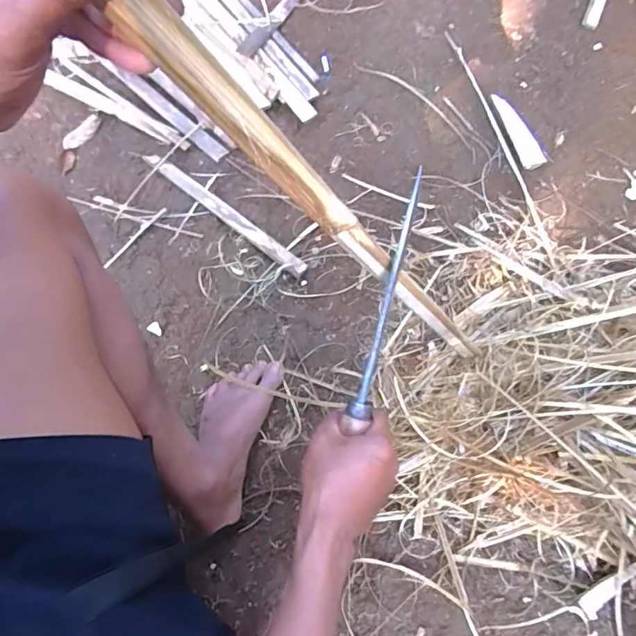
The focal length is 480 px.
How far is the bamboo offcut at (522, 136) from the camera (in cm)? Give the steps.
Edge pixels: (494, 93), (532, 170)
Physical span ≈ 15.0 cm
Span in the image = √((532 − 494)² + (170 − 93)²) = 86 px
Distance from the camera = focal length × physical span / span in the image = 480 × 15.0 / 86 = 83.7 cm
